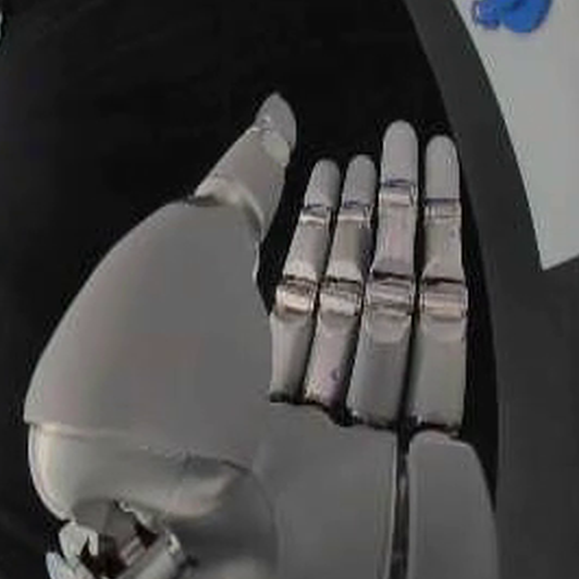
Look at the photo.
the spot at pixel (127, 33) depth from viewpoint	70 cm
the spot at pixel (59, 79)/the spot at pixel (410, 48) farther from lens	the spot at pixel (59, 79)
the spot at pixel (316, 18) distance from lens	66 cm
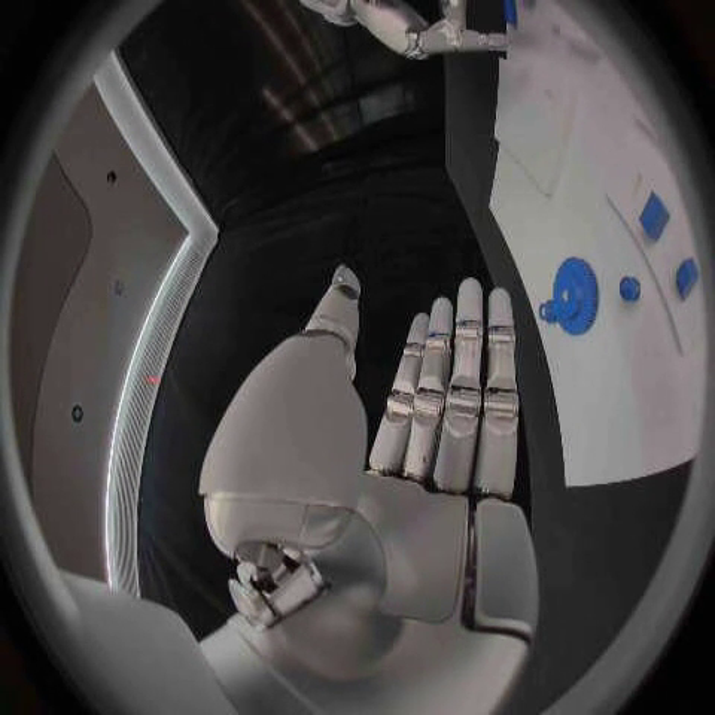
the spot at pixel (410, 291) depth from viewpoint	75 cm
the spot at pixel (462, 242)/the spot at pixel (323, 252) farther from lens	the spot at pixel (323, 252)
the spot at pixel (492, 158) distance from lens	24 cm
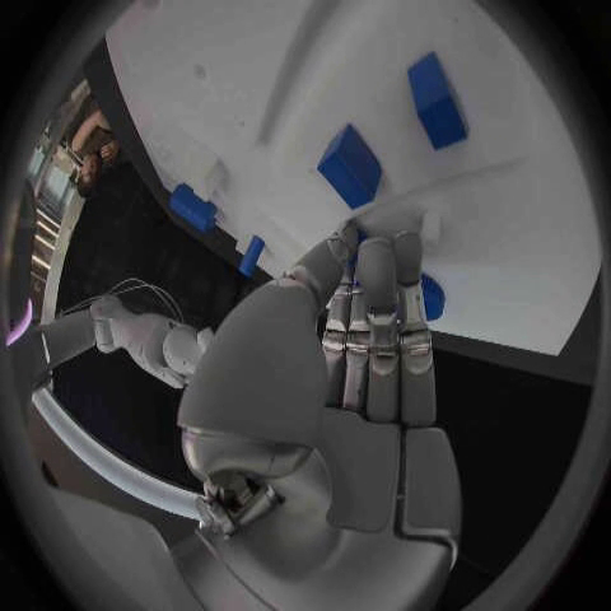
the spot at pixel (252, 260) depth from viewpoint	19 cm
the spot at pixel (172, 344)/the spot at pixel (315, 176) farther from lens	the spot at pixel (172, 344)
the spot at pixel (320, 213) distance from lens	12 cm
